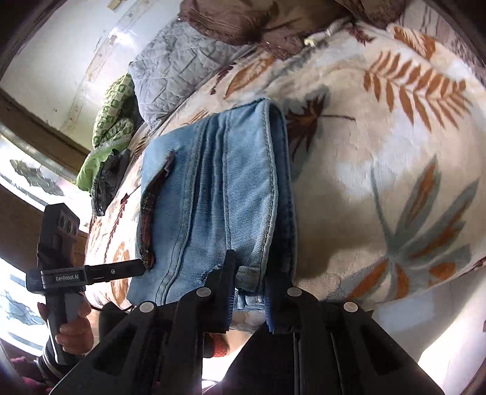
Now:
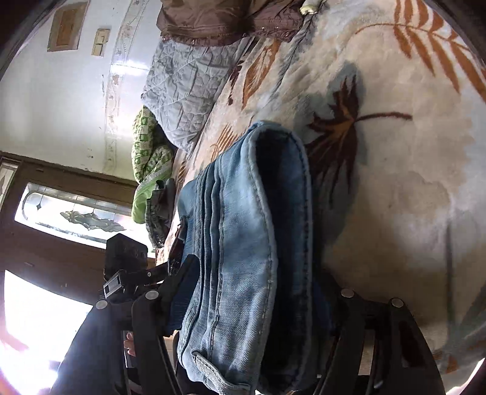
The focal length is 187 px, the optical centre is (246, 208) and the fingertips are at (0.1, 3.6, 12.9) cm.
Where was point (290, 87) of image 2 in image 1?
[277, 90]
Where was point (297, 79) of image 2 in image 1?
[282, 86]
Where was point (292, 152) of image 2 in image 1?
[278, 123]
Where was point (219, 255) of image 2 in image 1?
[222, 180]
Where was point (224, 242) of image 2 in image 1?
[227, 169]
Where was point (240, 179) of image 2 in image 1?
[250, 124]
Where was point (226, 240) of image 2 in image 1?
[230, 167]
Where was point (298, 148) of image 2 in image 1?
[282, 122]
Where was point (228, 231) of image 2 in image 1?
[232, 160]
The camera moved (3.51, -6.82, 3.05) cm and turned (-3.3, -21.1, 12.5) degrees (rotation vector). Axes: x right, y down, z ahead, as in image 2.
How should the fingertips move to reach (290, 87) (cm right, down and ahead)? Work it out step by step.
Same point in image 1: (277, 90)
Lens distortion: too large to triangulate
Depth ~ 16.0 cm
Right of the camera ~ 4.6 cm
Down from the camera ~ -12.4 cm
Offset = (right, down, depth) - fingertips = (4.6, -12.4, 16.0) - (0.1, 3.6, 12.9) = (4.5, -16.0, 3.1) cm
Between the fingers? no
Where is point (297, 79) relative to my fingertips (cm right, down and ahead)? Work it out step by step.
Same point in image 1: (282, 86)
Lens distortion: too large to triangulate
Depth ~ 15.8 cm
Right of the camera ~ 5.3 cm
Down from the camera ~ -13.6 cm
Offset = (right, down, depth) - fingertips = (5.3, -13.6, 15.8) - (0.1, 3.6, 12.9) = (5.2, -17.2, 2.9) cm
Between the fingers? no
